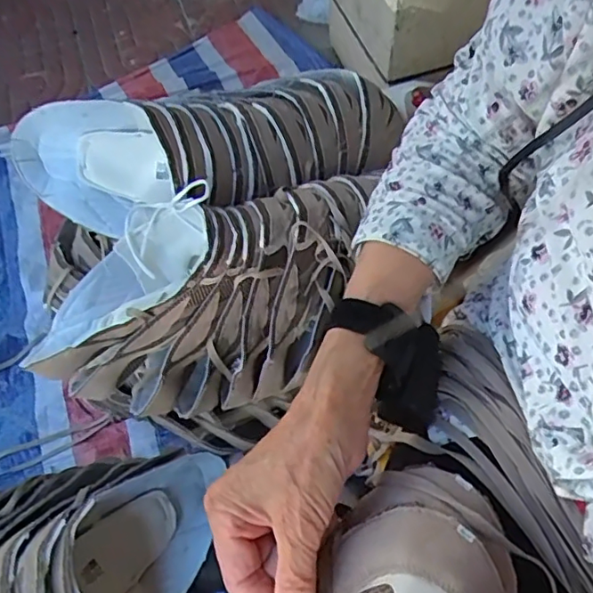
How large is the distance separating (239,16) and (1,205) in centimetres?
79.3

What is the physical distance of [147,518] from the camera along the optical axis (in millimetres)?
720

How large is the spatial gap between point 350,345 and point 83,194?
0.563 meters

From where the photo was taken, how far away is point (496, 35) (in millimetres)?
308

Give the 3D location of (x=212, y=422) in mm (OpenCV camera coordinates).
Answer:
(-111, 166, 734)

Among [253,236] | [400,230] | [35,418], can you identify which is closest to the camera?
[400,230]

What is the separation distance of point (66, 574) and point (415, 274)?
0.496 meters

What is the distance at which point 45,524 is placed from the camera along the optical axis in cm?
61.3

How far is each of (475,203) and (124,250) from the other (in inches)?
18.31

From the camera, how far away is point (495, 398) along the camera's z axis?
1.175ft

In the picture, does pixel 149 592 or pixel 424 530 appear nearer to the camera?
pixel 424 530

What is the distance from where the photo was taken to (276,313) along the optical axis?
0.606m

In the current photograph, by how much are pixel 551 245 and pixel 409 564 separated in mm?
178

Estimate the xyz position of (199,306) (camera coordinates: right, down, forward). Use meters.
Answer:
(-0.102, 0.011, 0.581)

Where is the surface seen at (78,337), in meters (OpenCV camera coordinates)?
(-0.250, 0.048, 0.640)

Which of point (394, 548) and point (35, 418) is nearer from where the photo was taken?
point (394, 548)

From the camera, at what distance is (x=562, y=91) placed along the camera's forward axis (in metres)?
0.274

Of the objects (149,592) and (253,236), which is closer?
(253,236)

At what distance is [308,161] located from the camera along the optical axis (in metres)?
0.745

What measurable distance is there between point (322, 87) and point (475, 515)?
61.6 centimetres

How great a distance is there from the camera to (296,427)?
0.310 meters

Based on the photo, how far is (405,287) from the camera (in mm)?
355

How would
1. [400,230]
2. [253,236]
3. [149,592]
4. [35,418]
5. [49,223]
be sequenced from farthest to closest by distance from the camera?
[49,223]
[35,418]
[149,592]
[253,236]
[400,230]
